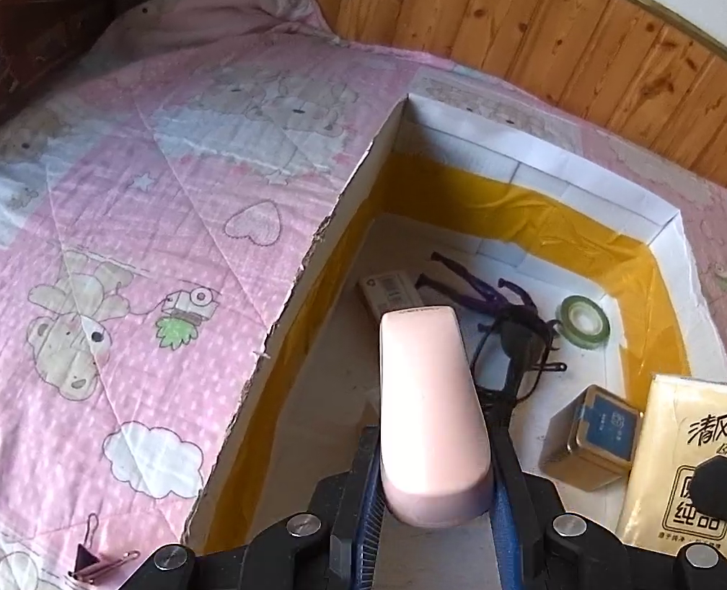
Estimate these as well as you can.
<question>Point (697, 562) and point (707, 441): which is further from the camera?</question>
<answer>point (707, 441)</answer>
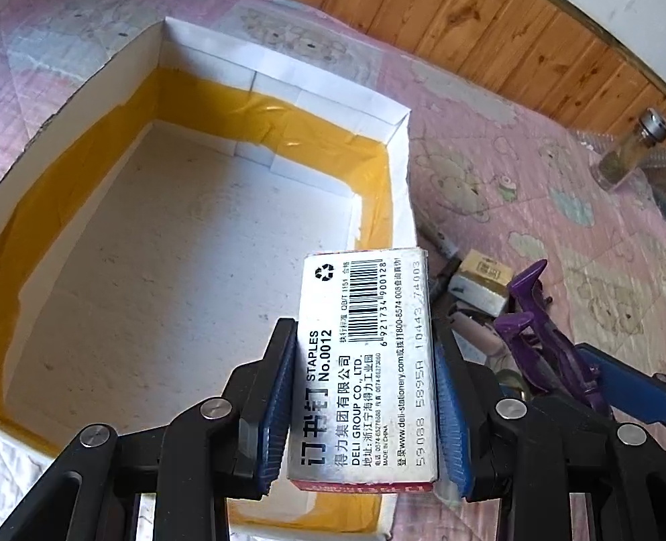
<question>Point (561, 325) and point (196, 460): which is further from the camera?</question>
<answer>point (561, 325)</answer>
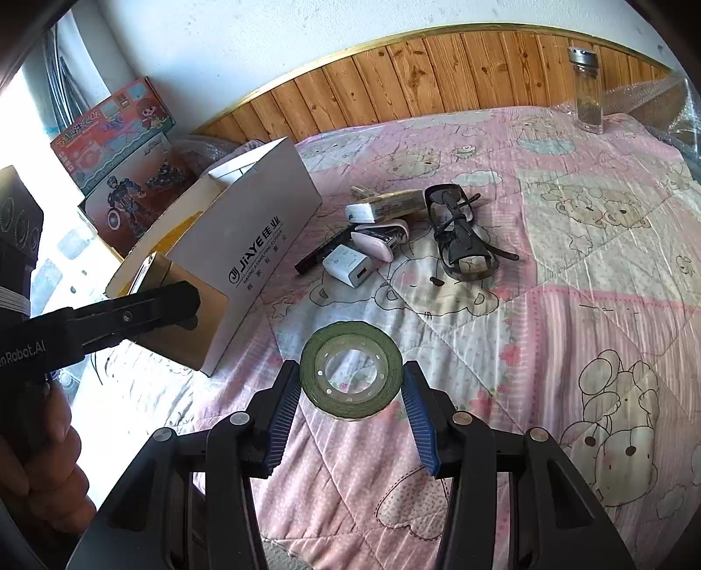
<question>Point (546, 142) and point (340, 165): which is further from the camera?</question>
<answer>point (340, 165)</answer>
